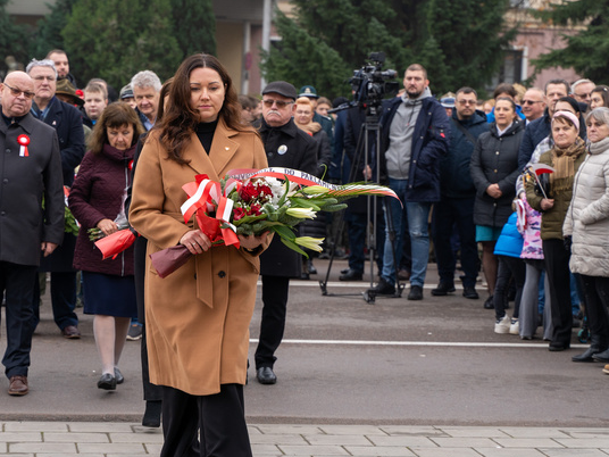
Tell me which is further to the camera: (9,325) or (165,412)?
(9,325)

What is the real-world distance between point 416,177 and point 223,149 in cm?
806

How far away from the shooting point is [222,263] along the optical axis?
567 centimetres

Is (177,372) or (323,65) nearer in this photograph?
(177,372)

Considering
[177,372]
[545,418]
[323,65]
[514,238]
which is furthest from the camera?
[323,65]

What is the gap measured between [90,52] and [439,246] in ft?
65.2

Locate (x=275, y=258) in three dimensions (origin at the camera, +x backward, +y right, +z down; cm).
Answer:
(-858, -20, 21)

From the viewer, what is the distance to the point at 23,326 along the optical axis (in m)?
8.29

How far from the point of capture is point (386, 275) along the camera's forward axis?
13880mm

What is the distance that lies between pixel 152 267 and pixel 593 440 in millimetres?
3339

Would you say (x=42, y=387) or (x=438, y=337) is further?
(x=438, y=337)

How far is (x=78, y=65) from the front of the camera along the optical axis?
32724 mm

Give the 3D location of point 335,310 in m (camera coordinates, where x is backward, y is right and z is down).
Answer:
(-12.68, 0.32, 0.85)

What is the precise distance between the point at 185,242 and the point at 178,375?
0.66m

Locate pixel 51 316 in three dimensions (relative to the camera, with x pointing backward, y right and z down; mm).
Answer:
(-11751, -2442, 850)

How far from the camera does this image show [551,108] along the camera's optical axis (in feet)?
39.7

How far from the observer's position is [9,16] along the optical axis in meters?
35.1

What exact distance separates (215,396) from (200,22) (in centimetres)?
2929

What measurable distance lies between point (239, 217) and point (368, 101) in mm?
8135

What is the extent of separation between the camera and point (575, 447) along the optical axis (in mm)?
7353

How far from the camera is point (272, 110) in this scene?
30.8 ft

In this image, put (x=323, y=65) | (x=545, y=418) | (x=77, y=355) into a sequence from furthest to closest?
(x=323, y=65)
(x=77, y=355)
(x=545, y=418)

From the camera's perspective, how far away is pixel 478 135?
1424 cm
